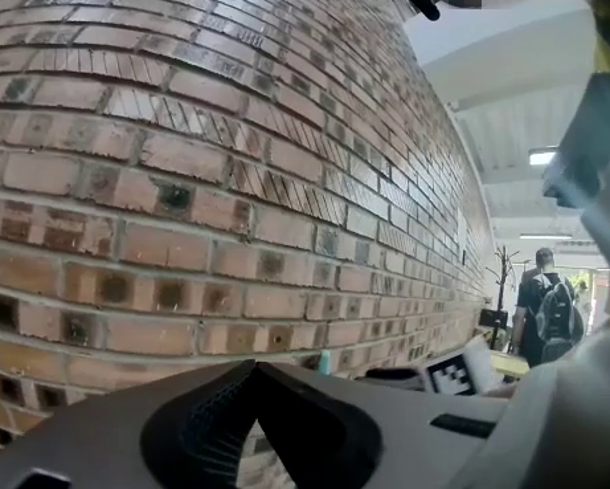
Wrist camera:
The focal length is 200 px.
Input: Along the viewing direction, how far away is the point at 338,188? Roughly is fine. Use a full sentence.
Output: In camera coordinates, the point at 338,188 has a depth of 406 mm.
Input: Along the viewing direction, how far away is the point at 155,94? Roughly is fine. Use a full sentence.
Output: In camera coordinates, the point at 155,94 has a depth of 194 mm.
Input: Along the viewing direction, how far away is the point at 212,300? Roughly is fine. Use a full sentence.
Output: In camera coordinates, the point at 212,300 has a depth of 245 mm.
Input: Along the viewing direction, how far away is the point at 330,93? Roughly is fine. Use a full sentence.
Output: In camera coordinates, the point at 330,93 has a depth of 414 mm.
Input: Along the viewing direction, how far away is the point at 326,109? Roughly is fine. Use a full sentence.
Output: In camera coordinates, the point at 326,109 has a depth of 400 mm.
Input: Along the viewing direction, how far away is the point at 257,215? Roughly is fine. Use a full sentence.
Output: In camera coordinates, the point at 257,215 has a depth of 292 mm.
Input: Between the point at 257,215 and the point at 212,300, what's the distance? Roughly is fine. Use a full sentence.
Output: A straight line from the point at 257,215 to the point at 212,300 would be 141 mm long.
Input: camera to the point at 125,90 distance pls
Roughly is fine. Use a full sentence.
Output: From where the picture was taken, the point at 125,90 is about 166 mm away.
